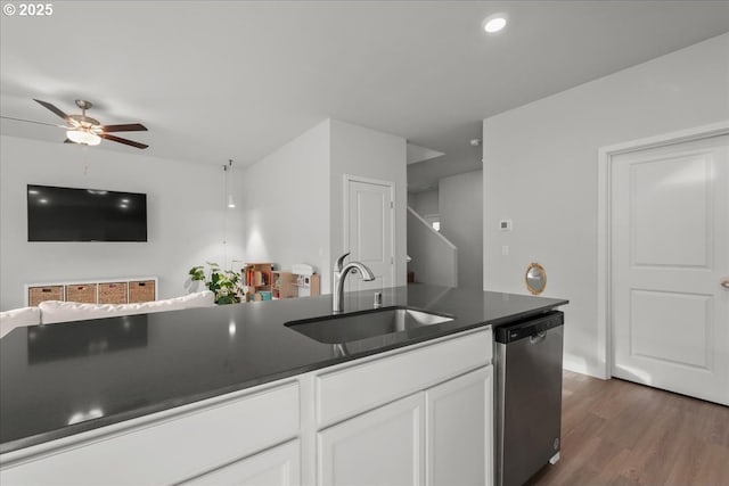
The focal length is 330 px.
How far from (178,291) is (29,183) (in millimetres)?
2604

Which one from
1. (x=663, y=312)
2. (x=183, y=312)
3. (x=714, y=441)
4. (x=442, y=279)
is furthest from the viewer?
(x=442, y=279)

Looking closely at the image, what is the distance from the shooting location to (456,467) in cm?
126

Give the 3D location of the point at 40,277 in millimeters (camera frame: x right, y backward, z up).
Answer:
(-4784, -4844, -504)

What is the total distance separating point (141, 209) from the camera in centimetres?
550

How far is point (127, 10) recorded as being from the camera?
2117mm

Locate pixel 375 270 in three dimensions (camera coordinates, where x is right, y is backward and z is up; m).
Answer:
(0.14, -4.29, -0.36)

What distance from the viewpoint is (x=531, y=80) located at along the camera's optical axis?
3031 mm

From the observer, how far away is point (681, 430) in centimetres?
210

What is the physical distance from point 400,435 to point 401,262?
353 centimetres

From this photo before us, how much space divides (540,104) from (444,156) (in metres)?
2.39

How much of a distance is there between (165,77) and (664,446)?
4609 millimetres

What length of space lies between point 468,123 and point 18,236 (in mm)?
6486

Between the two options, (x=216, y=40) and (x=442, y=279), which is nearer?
(x=216, y=40)

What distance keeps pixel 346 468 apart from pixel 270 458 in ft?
0.86

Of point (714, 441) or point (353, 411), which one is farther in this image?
point (714, 441)

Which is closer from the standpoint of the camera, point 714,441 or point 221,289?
point 714,441

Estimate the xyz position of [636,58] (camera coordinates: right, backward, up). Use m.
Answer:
(2.23, -2.70, 1.52)

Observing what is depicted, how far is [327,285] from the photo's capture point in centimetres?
408

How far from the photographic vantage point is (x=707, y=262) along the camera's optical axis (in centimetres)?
251

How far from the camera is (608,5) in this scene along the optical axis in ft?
6.96

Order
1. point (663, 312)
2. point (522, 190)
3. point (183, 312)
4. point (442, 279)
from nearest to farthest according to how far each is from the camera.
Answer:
point (183, 312), point (663, 312), point (522, 190), point (442, 279)

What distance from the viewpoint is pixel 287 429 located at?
842mm
